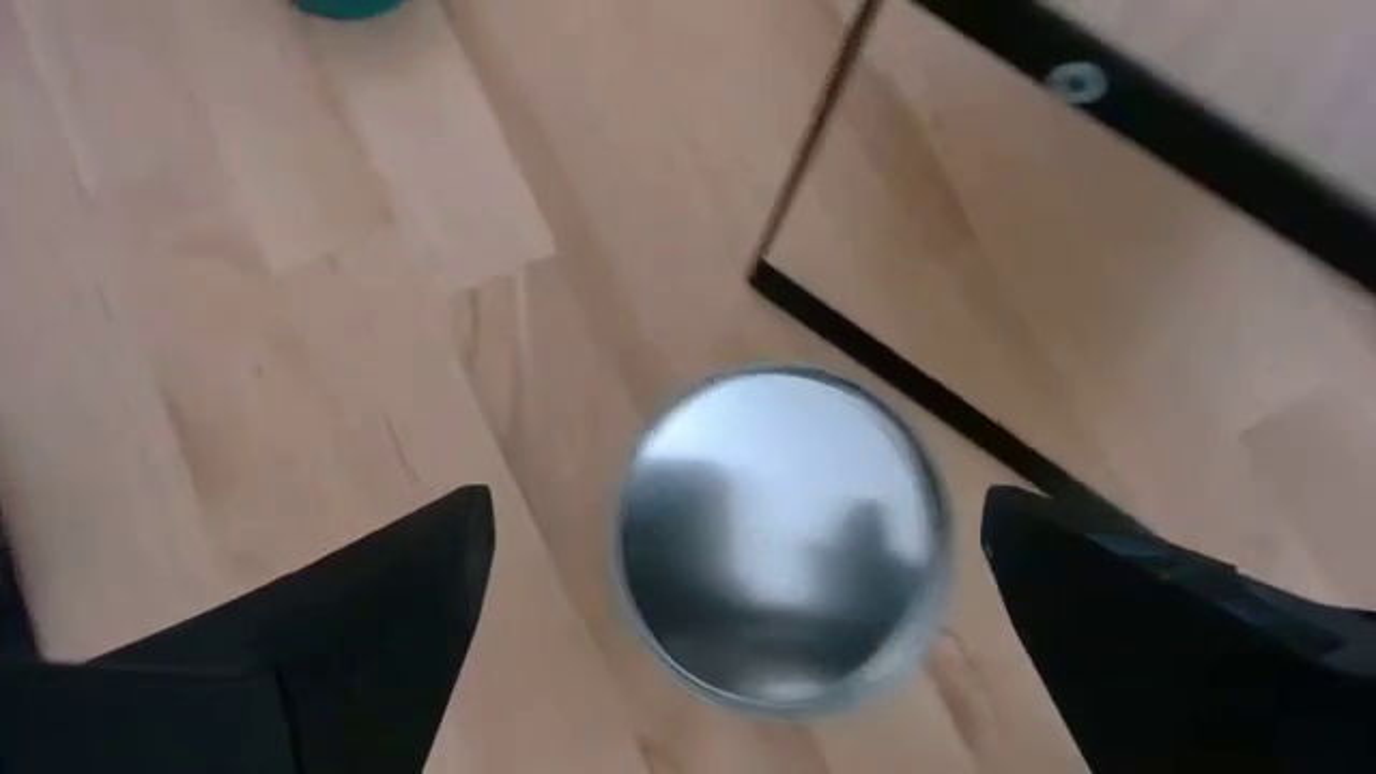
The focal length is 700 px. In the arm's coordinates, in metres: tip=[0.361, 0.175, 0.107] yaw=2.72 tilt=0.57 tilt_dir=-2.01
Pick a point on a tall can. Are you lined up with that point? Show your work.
Tall can: pixel (785, 534)
Spot straight below the gripper: (736, 515)
Offset right in the picture: about 0.009 m
Offset up in the picture: about -0.004 m
Picture right, in the arm's axes = (cos(yaw), sin(yaw)) = (cos(2.72), sin(2.72)) = (-0.912, 0.409)
Picture up, in the arm's axes = (-sin(yaw), cos(yaw)) = (-0.409, -0.912)
Move = offset right * picture right + offset up * picture up = 0.009 * (-0.912, 0.409) + (-0.004) * (-0.409, -0.912) = (-0.007, 0.007) m
New position = tip + move = (0.361, 0.175) + (-0.007, 0.007) = (0.354, 0.182) m
Distance to move = sqrt((-0.007)^2 + 0.007^2) = 0.010 m
Lined up (within 0.02 m)? 0.010 < 0.02, so yes
